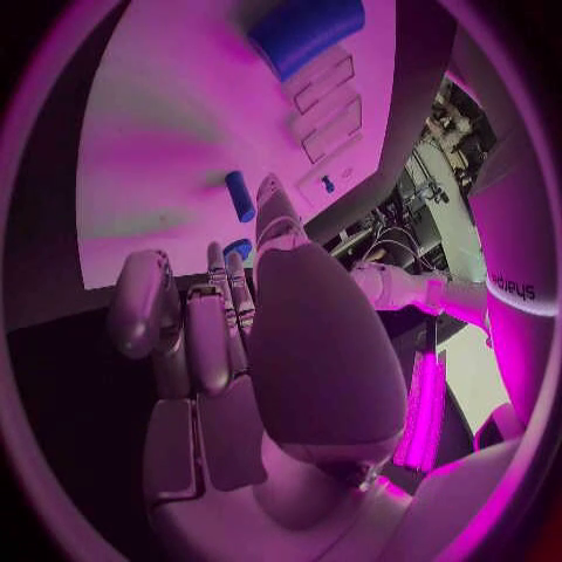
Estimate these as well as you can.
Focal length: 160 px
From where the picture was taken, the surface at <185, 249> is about 19.5 centimeters away.
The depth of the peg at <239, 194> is 12.1 centimeters.
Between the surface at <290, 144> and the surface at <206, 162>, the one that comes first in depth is the surface at <206, 162>.
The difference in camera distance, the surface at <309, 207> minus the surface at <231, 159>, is 17.0 centimeters.
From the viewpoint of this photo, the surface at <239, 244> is 26.5 centimeters away.
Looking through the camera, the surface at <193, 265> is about 24.3 centimeters away.
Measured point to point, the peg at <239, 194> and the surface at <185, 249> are 12.2 centimeters apart.
